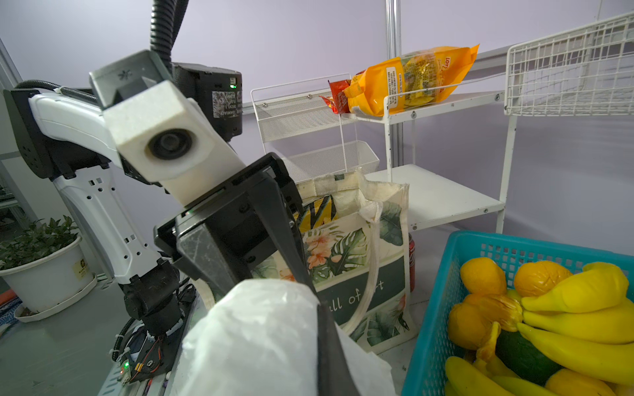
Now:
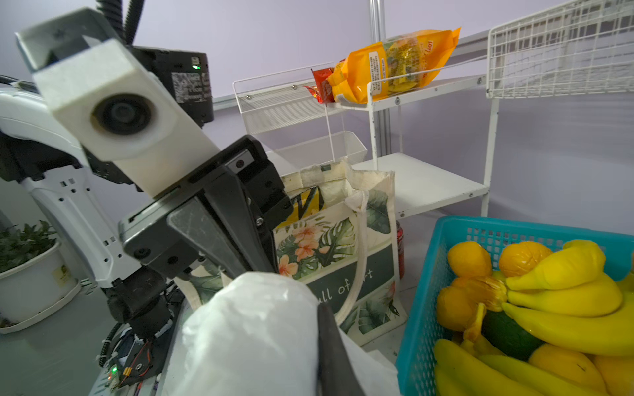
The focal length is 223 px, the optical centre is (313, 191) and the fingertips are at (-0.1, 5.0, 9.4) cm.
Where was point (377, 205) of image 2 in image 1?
[390, 217]
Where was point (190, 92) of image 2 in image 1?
[225, 109]
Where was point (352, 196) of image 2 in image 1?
[366, 207]
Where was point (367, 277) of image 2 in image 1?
[378, 288]
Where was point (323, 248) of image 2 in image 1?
[335, 257]
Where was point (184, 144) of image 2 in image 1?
[216, 164]
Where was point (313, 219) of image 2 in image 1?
[327, 228]
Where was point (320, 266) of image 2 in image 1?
[331, 275]
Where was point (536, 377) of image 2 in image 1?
out of view
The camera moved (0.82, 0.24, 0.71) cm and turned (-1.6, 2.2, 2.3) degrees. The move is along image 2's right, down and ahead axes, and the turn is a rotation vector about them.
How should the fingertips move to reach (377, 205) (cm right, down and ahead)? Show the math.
Same point in image 1: (390, 217)
Lens distortion: small
Without the rotation = (390, 217) rotated by (1.6, -2.2, -2.3) degrees = (381, 208)
Shift in x = 381 − 377 = 4 px, too small to triangulate
Depth ≈ 31.2 cm
Right of the camera = (x − centre x) × depth / focal length = (377 − 313) × 31.2 / 223 = 9.0 cm
Down from the camera = (y − centre y) × depth / focal length = (205 − 191) × 31.2 / 223 = 2.0 cm
Offset = (right, down, depth) − fingertips = (9.0, 2.0, 31.2) − (-0.1, 5.0, 9.4) = (9.1, -3.0, 21.8) cm
Would closing now pinch that exact spot? no
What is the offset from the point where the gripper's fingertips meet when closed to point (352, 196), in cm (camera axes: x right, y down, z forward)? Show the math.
Same point in image 1: (366, 207)
Lens distortion: small
Without the rotation = (366, 207) rotated by (1.6, -2.2, -2.3) degrees = (357, 199)
Shift in x = 357 − 352 = 5 px, too small to triangulate
Depth ≈ 26.9 cm
Right of the camera = (x − centre x) × depth / focal length = (352 − 313) × 26.9 / 223 = 4.7 cm
Down from the camera = (y − centre y) × depth / focal length = (196 − 191) × 26.9 / 223 = 0.6 cm
Offset = (right, down, depth) − fingertips = (4.7, 0.6, 26.9) − (-0.1, 5.0, 9.4) = (4.8, -4.4, 17.5) cm
Would closing now pinch that exact spot? no
